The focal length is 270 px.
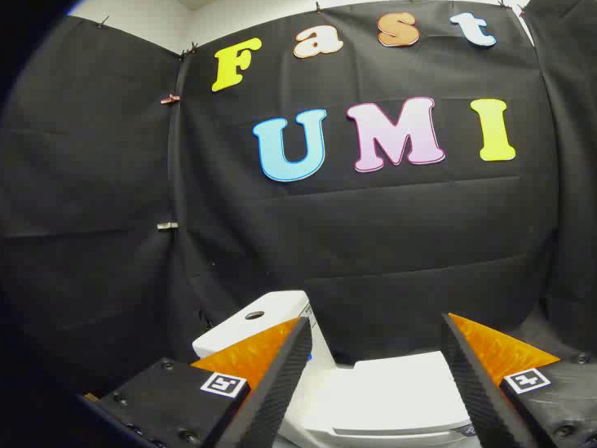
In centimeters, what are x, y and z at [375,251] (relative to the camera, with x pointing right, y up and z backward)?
(26.1, -11.1, -88.6)

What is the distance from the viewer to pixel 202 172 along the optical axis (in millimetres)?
1099

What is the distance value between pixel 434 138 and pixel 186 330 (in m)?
1.381

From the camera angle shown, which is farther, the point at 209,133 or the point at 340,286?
the point at 209,133

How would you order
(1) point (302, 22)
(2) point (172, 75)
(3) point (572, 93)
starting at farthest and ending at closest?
(2) point (172, 75), (1) point (302, 22), (3) point (572, 93)

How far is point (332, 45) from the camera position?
92.5 centimetres

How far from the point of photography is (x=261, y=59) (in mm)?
1042

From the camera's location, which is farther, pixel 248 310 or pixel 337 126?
pixel 337 126

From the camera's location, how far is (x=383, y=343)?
912 millimetres

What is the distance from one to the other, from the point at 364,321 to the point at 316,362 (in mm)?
432

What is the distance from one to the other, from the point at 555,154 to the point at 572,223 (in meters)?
0.316

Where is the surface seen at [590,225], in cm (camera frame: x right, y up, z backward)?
(96.3, -2.6, -49.1)

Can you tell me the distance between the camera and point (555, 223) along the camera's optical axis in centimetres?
64.6

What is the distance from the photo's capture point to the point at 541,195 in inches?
25.93

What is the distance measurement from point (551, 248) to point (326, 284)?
889 millimetres

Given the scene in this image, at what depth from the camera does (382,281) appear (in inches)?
34.93

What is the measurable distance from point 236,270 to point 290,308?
58.4 centimetres

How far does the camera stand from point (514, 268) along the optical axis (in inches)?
28.62

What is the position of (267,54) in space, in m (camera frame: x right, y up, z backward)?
(-0.217, 0.901, -1.032)

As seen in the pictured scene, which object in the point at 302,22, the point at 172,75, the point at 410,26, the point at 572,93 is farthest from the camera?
the point at 172,75

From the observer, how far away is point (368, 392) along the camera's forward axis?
0.461 m

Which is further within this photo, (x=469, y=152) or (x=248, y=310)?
(x=469, y=152)

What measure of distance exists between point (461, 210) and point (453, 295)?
357 millimetres
